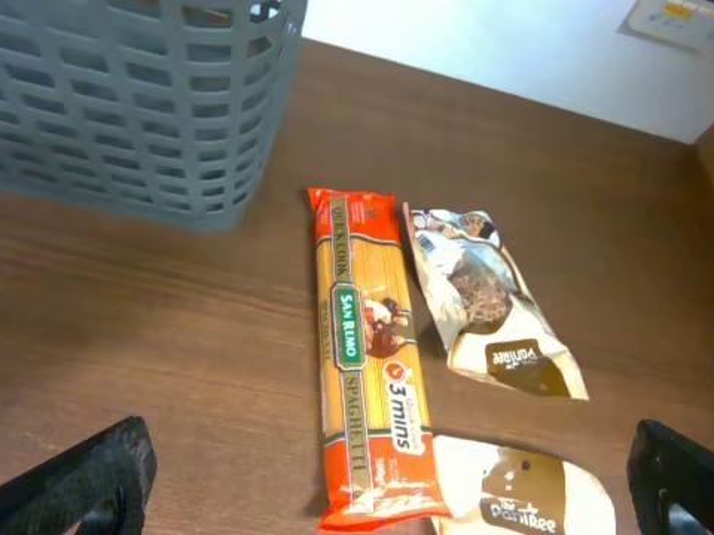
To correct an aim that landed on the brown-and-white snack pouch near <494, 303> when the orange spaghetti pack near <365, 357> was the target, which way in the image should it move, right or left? Left.
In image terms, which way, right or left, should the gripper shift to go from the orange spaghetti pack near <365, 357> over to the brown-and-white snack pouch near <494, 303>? Right.
